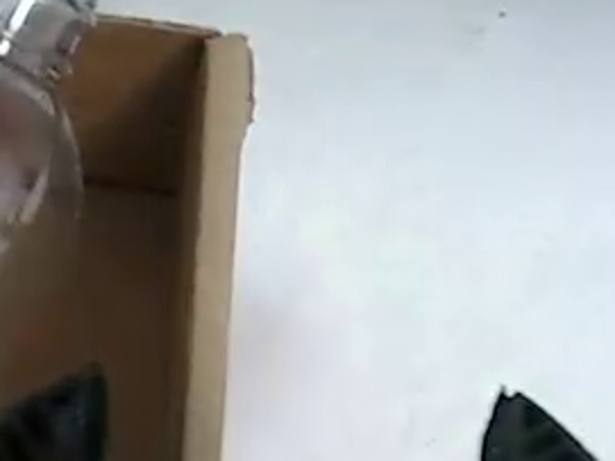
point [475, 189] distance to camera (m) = 0.22
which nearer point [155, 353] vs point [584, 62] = point [155, 353]
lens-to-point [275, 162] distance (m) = 0.22
